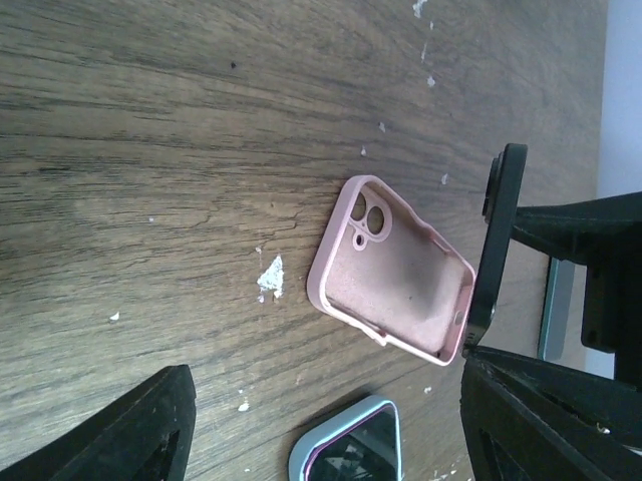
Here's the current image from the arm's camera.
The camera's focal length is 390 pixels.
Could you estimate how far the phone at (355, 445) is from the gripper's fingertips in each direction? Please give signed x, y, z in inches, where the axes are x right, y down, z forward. (0.6, 2.9, 4.5)
